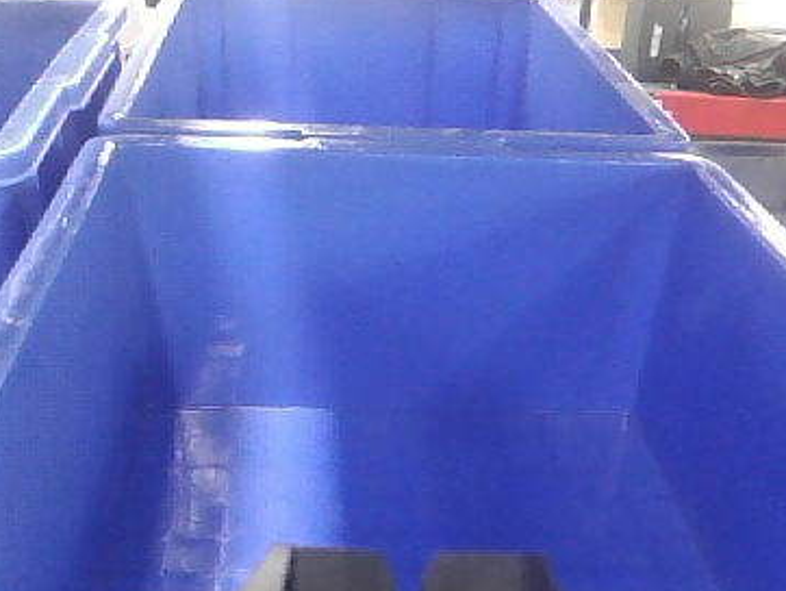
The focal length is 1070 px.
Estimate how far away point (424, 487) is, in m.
0.599
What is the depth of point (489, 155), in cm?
59.9
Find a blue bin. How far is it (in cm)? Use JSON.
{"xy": [285, 57], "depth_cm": 100.9}
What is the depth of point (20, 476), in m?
0.375
